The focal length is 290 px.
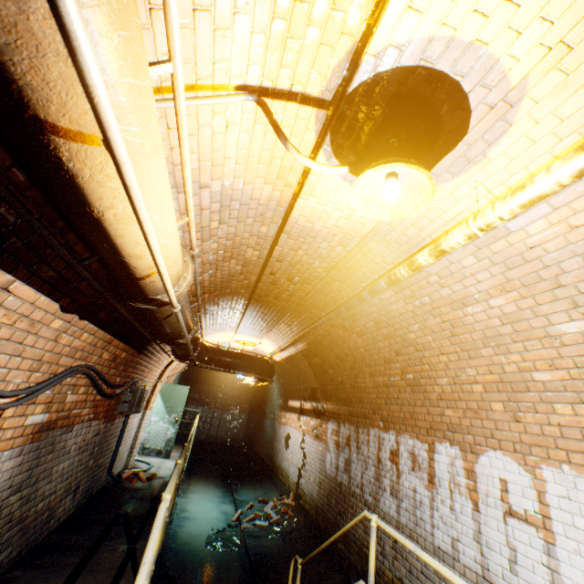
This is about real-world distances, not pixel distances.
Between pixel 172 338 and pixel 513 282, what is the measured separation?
3.75 m

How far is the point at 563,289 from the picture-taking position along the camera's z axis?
2.26 m

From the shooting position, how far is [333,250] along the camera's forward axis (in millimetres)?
3387

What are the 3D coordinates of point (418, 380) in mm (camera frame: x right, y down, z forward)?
(1782, 1242, 4117)

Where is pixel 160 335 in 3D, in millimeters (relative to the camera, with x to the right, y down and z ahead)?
(-1781, 585, 3943)

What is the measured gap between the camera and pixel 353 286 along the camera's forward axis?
420 cm

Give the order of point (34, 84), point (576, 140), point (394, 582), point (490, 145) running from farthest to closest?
point (394, 582), point (490, 145), point (576, 140), point (34, 84)

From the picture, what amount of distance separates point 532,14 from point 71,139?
6.27ft

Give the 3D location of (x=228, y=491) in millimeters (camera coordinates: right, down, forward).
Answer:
(-2192, 6892, 10094)

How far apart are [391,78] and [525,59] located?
2.06 feet

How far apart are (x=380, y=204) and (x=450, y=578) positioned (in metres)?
2.31

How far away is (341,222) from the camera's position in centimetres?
287

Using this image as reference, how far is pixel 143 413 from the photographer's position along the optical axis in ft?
25.0

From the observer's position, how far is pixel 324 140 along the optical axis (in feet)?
6.71

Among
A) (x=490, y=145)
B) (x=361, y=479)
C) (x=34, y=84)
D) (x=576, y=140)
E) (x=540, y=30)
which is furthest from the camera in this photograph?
(x=361, y=479)

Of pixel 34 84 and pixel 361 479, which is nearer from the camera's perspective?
pixel 34 84

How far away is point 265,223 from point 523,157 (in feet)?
7.33

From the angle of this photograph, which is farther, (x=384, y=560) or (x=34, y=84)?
(x=384, y=560)

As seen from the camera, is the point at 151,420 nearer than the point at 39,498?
No

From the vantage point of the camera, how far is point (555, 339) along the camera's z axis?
2.44 metres

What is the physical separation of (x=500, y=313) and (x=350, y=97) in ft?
7.73

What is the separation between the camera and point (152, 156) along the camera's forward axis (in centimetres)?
109

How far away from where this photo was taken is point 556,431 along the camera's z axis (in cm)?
252
